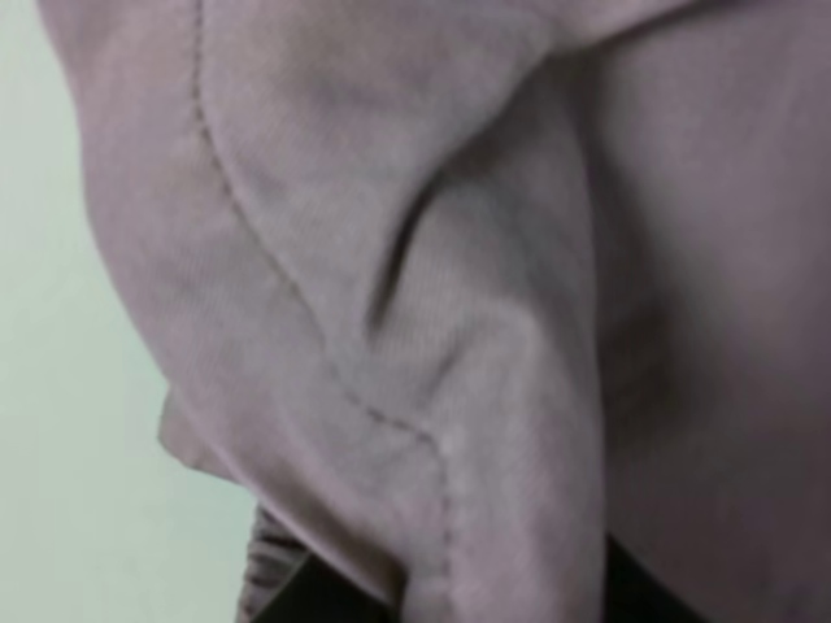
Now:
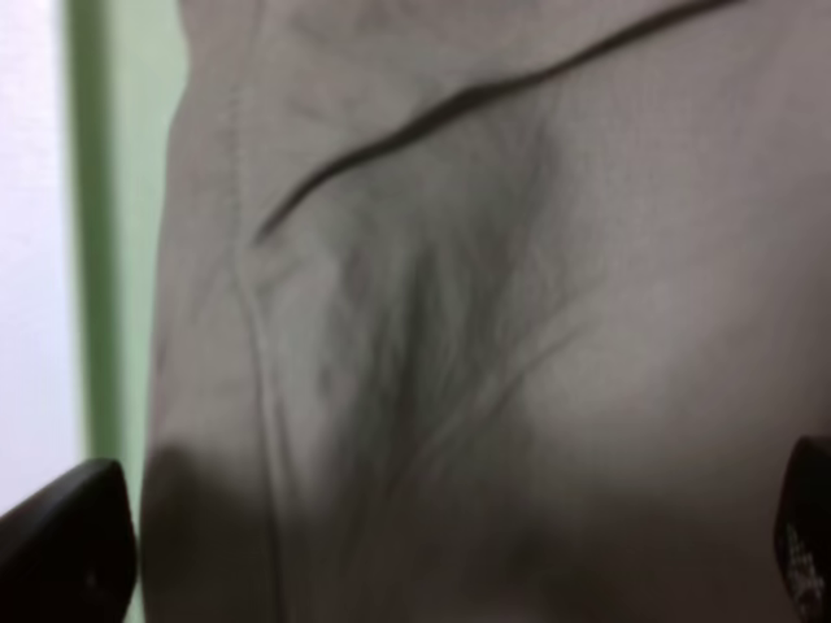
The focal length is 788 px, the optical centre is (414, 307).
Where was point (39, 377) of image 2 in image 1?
out of view
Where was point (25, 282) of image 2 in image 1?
out of view
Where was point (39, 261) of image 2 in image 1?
out of view
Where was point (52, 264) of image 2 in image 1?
out of view
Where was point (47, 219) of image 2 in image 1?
out of view
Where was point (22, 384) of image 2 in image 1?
out of view
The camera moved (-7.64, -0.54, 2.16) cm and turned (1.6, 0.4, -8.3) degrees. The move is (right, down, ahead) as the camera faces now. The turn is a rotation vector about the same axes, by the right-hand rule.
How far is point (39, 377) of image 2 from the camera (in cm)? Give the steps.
Match in image 1: out of view, so can't triangulate
Depth by eye ~ 22.1 cm
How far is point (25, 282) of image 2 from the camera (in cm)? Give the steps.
Match in image 1: out of view, so can't triangulate
Depth by eye ~ 21.7 cm
